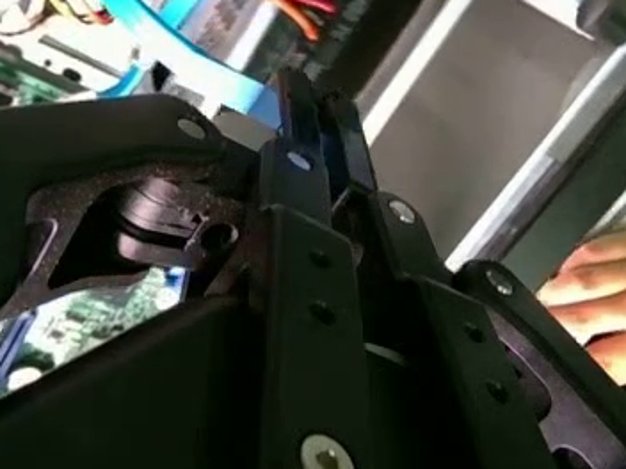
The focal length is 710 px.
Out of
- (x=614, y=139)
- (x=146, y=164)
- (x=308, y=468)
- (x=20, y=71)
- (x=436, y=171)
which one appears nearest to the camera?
(x=308, y=468)

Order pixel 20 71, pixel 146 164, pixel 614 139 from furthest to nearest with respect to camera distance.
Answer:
pixel 20 71 → pixel 614 139 → pixel 146 164

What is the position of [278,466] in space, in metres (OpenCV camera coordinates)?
(-0.003, 0.020, 0.064)

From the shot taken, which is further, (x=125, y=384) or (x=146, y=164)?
(x=146, y=164)

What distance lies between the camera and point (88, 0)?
9.26 inches

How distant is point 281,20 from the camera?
17.0cm

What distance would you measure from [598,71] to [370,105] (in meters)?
0.06

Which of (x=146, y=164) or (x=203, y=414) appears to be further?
(x=146, y=164)

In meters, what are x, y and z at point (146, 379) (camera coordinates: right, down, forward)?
(-0.018, 0.015, 0.074)

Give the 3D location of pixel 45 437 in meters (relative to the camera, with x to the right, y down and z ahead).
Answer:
(-0.024, 0.018, 0.063)

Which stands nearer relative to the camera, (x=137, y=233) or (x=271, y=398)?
(x=271, y=398)

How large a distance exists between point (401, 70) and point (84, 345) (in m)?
0.27

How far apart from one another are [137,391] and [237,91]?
92mm

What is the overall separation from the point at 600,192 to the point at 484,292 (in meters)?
0.09

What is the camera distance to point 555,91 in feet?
0.70

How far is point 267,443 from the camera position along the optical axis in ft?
0.21

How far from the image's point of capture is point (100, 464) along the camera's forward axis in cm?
6.4

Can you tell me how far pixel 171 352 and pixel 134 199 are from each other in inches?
1.33

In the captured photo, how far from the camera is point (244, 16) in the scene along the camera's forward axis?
0.581 ft

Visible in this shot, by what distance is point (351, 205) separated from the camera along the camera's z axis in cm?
13.3

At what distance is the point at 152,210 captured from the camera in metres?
0.11

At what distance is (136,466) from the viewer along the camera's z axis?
66mm

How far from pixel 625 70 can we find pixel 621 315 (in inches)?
11.25
